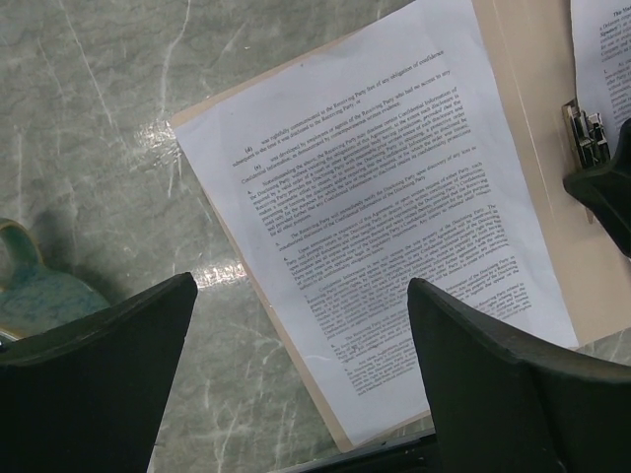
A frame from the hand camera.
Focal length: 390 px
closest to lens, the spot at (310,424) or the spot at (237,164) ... the spot at (237,164)
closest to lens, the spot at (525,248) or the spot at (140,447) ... the spot at (140,447)
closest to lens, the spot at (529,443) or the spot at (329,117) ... the spot at (529,443)
